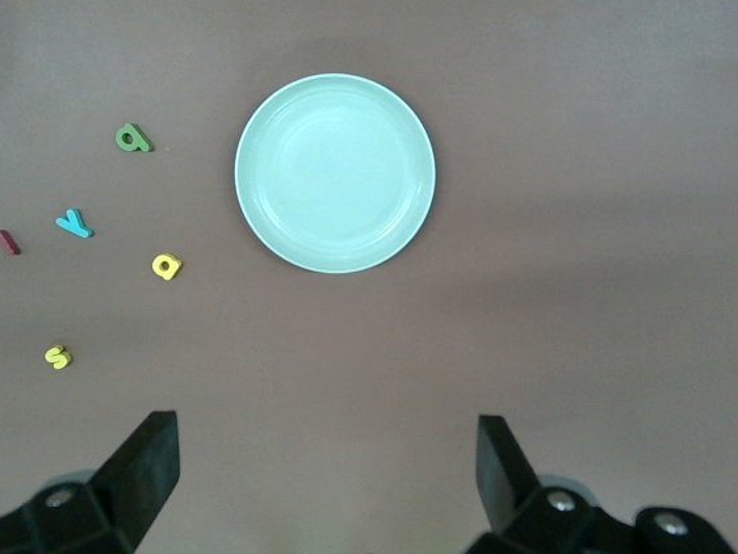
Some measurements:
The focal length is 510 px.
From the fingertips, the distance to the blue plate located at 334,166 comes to 15.1 inches.
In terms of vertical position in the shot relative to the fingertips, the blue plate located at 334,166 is further up.
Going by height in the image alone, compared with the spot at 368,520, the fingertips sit higher.
